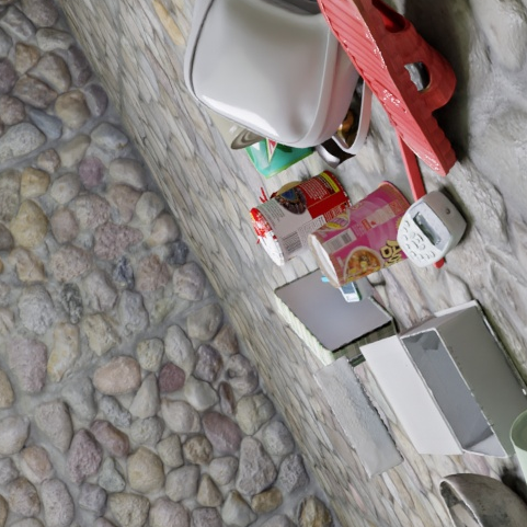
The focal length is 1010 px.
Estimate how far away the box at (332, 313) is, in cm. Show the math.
Opposite edges: (293, 279), (355, 351)
Physical size ≈ 14.0 cm
Apparent size = √((355 - 293)² + (351 - 279)²) = 95 px
Distance from the camera = focal length × physical size / apparent size = 1010 × 14.0 / 95 = 148.8 cm
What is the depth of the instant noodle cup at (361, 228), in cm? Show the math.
Opposite edges: (321, 269), (409, 204)
Physical size ≈ 12.6 cm
Apparent size = √((409 - 321)² + (269 - 204)²) = 109 px
Distance from the camera = focal length × physical size / apparent size = 1010 × 12.6 / 109 = 116.8 cm
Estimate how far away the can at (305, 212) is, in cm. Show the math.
Opposite edges: (257, 241), (336, 175)
Physical size ≈ 13.8 cm
Apparent size = √((336 - 257)² + (241 - 175)²) = 103 px
Distance from the camera = focal length × physical size / apparent size = 1010 × 13.8 / 103 = 135.3 cm
